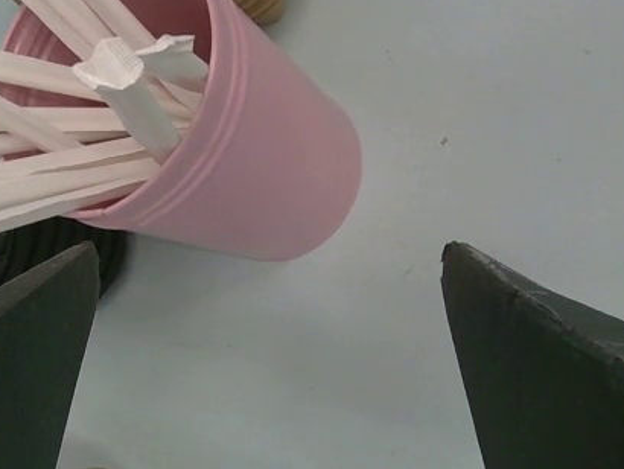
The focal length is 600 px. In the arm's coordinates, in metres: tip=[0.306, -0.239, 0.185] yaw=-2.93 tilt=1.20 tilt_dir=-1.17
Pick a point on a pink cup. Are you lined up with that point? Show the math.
Pink cup: pixel (239, 159)
Spot straight below the gripper: (419, 310)
Gap right in the image ≈ -0.033 m
Gap up in the image ≈ 0.046 m
Image right, in the arm's axes = (cos(yaw), sin(yaw)) = (cos(-2.93), sin(-2.93)) = (-0.978, -0.210)
Image up, in the arm's axes = (-sin(yaw), cos(yaw)) = (0.210, -0.978)
Move = gap right × image right + gap up × image up = -0.033 × (-0.978, -0.210) + 0.046 × (0.210, -0.978) = (0.042, -0.038) m
New position = tip + move = (0.306, -0.239) + (0.042, -0.038) = (0.348, -0.277) m
Length of the move = √(0.042² + (-0.038)²) = 0.057 m
Lined up (within 0.02 m)? 0.057 ≥ 0.02, so no
